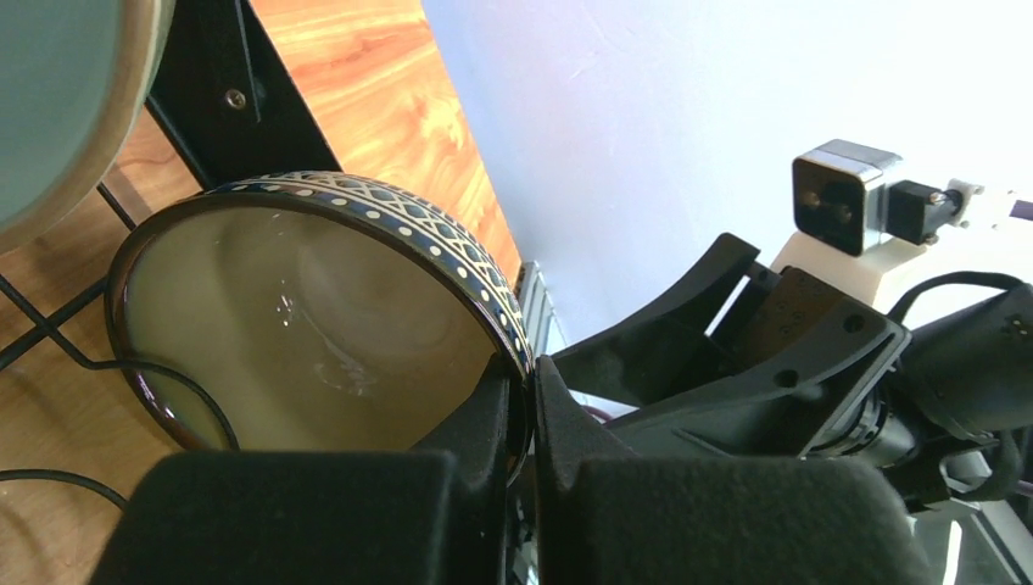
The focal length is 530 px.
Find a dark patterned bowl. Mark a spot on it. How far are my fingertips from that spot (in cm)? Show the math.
Where the fingertips would meet: pixel (523, 363), depth ≈ 14.9 cm
Dark patterned bowl: pixel (202, 246), depth ≈ 13.7 cm
Ahead = object depth - fingertip depth = 13.7 - 14.9 = -1.2 cm
Right of the fingertips ≈ -8.4 cm
Down from the fingertips ≈ -3.2 cm
Total distance = sqrt(ahead^2 + right^2 + down^2) = sqrt((-1.2)^2 + (-8.4)^2 + (-3.2)^2) = 9.1 cm
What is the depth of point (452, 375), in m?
0.16
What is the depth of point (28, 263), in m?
0.14
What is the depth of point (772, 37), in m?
0.50
